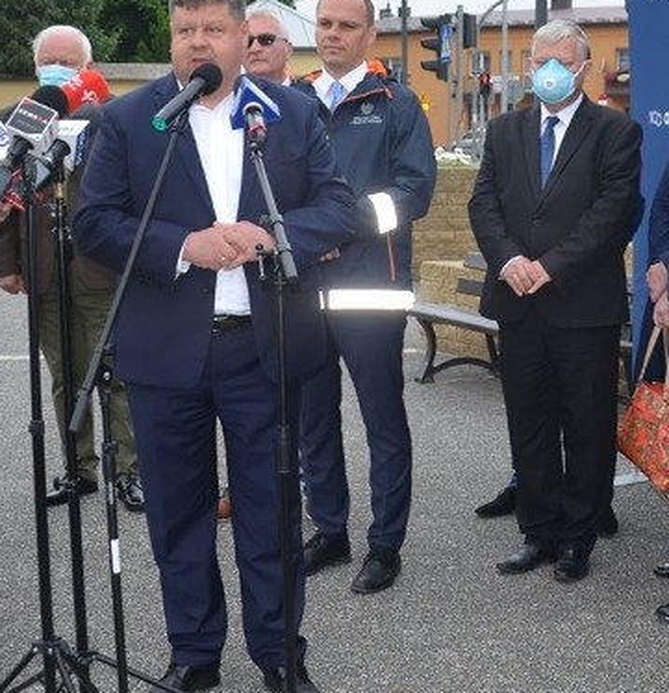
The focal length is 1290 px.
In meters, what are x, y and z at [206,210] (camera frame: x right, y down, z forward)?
(-0.38, -0.41, 3.84)

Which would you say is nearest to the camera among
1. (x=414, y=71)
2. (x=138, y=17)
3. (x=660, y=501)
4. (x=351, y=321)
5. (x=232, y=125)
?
(x=232, y=125)

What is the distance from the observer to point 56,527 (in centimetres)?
584

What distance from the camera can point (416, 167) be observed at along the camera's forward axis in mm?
5014

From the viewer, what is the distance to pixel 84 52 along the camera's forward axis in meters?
5.55

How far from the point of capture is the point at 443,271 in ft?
31.6

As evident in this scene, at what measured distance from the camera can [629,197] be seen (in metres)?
5.04

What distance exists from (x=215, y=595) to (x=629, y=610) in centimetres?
161

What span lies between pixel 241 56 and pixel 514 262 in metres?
1.64

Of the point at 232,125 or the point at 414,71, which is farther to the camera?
the point at 414,71

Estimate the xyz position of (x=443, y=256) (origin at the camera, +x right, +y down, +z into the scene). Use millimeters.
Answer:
(1125, -933, 13463)

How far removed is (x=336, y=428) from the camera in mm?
5179

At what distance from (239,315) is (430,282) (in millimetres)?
5952

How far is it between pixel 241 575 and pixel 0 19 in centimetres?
2764

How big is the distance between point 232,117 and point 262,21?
1911 millimetres

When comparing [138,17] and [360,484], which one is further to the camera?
[138,17]

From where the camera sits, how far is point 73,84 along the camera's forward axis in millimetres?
5295

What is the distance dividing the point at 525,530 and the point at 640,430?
66 cm

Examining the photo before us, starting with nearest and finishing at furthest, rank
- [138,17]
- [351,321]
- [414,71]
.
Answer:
[351,321], [138,17], [414,71]

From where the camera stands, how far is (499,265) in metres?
5.15

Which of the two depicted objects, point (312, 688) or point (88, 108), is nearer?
point (312, 688)

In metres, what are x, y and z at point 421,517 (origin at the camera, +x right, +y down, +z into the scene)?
(0.39, 0.77, 5.94)

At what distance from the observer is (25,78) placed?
28.3m
